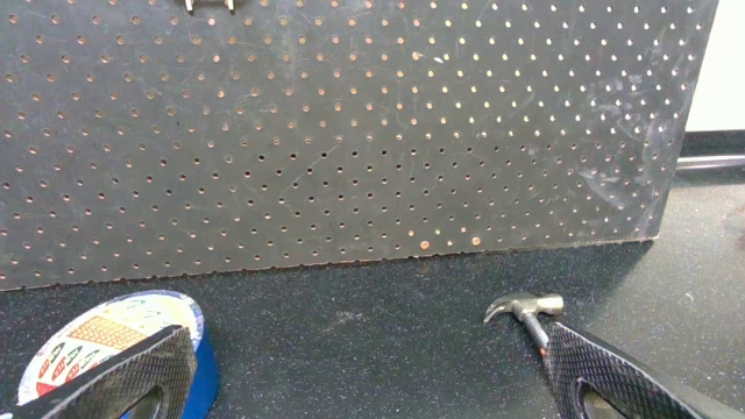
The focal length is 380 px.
Exercise: find the lateral displacement from the fingertips to the tape roll at (x=111, y=342).
6.4 in to the left
In a straight line, how far is the hammer at (x=530, y=313) from the fingertips?
9.2 in
What's the approach-axis offset to the tape roll at (x=111, y=342) from the fingertips?
3.6 in
For alignment with the tape roll at (x=111, y=342), how much vertical motion in the tool frame does the gripper need?
4.2 in down
